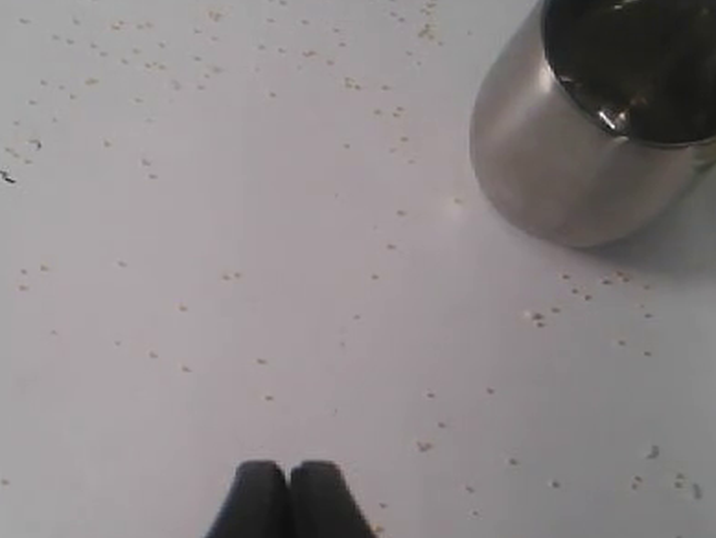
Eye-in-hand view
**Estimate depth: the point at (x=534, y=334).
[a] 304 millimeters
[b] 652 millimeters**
[a] 304 millimeters

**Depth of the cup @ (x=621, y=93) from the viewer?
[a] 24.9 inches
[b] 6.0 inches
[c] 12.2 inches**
[c] 12.2 inches

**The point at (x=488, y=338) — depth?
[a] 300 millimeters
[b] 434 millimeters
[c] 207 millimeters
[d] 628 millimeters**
[a] 300 millimeters

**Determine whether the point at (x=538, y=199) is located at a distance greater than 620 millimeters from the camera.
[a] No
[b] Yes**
[a] No

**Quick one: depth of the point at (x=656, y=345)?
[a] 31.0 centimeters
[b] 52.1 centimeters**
[a] 31.0 centimeters

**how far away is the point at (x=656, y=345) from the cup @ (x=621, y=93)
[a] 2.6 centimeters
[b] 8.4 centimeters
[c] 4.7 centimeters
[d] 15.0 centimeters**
[b] 8.4 centimeters

